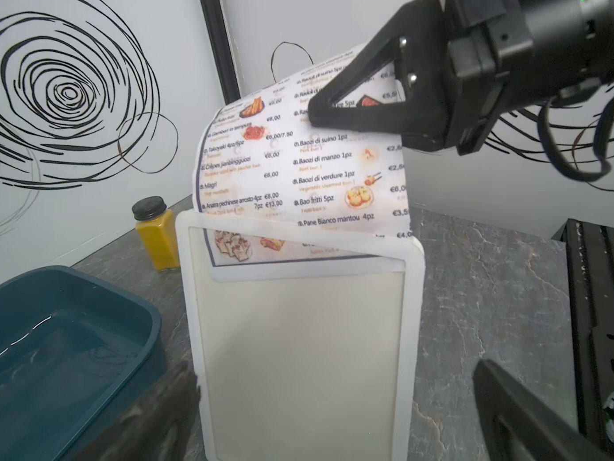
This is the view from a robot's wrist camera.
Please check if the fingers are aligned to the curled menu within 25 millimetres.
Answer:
No
